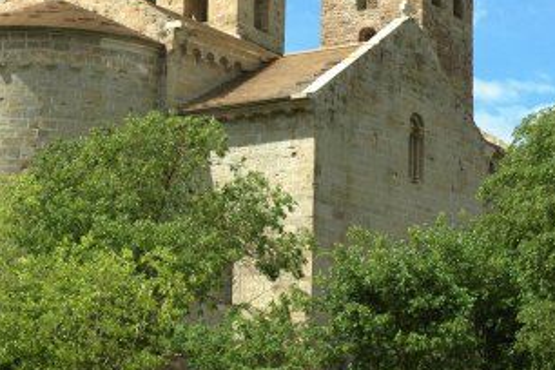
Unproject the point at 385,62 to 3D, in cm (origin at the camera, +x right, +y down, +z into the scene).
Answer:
(287, -327, 3797)

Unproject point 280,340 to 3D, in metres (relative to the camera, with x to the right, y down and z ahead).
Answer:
(0.06, 3.37, 30.95)

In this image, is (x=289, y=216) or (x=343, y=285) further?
(x=289, y=216)

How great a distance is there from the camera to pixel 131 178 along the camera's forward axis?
29.5m

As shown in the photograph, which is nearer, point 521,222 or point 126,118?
point 521,222

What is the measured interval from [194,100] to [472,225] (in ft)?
28.6

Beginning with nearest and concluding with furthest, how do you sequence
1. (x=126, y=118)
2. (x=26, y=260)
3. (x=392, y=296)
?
(x=26, y=260), (x=392, y=296), (x=126, y=118)

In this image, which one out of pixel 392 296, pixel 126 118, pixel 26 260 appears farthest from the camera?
pixel 126 118

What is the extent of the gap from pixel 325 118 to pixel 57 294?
47.5ft

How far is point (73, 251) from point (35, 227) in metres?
4.20

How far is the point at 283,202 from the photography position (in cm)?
3119

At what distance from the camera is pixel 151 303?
21927mm

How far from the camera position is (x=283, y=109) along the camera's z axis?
35.1 meters

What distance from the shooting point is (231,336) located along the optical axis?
31216 mm

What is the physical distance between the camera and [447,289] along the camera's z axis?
90.8 feet

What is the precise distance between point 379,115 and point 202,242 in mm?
10962

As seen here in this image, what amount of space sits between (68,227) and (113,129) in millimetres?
4544

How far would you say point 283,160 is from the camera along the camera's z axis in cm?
3494

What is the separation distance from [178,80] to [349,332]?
11889 mm

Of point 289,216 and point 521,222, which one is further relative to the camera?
point 289,216

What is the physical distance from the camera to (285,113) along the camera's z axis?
35112 mm

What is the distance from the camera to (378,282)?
91.4 ft

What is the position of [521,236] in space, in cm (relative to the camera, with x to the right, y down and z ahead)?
(468, 99, 2759)
